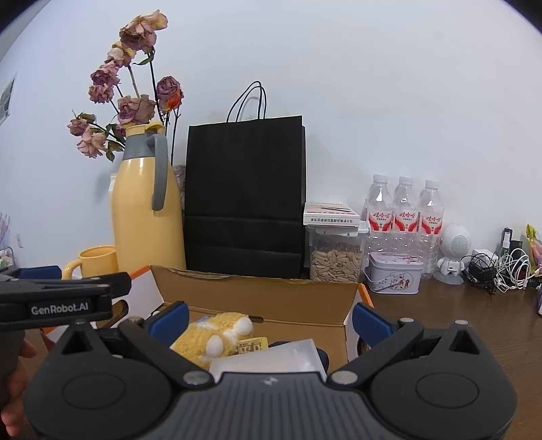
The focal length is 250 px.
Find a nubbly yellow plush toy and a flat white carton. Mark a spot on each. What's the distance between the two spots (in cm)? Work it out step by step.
Nubbly yellow plush toy: at (216, 338), depth: about 21.9 cm
Flat white carton: at (330, 213), depth: about 41.9 cm
Difference across the image: about 20.5 cm
Depth difference = 41.9 - 21.9 = 20.0 cm
Distance = sqrt(difference across the image^2 + depth difference^2) = sqrt(20.5^2 + 20.0^2) = 28.6 cm
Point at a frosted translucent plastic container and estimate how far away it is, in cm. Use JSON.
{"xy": [271, 358], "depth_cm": 16.9}
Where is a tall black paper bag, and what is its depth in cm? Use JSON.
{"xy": [243, 196], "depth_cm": 48.8}
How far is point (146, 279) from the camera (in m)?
0.358
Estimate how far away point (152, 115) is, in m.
0.430
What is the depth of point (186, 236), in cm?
53.0
